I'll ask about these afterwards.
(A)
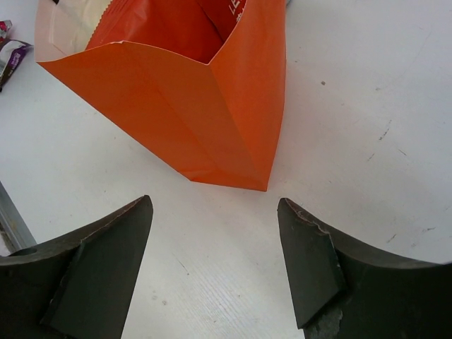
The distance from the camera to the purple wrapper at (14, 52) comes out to fifty-four centimetres.
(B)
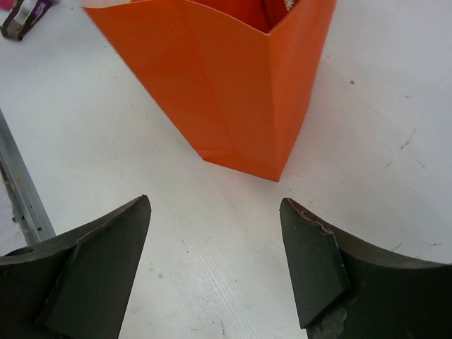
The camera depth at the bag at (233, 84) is eighteen centimetres.
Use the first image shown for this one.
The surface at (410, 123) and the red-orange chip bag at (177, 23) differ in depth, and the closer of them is the red-orange chip bag at (177, 23).
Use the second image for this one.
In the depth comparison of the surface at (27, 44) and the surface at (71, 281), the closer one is the surface at (71, 281).
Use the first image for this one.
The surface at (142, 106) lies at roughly nineteen centimetres from the camera.
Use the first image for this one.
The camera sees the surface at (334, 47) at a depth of forty-one centimetres.
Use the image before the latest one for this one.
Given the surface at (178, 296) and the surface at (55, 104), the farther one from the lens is the surface at (55, 104).
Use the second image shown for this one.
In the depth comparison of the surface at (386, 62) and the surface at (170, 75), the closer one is the surface at (170, 75).
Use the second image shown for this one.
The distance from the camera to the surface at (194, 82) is nineteen centimetres.
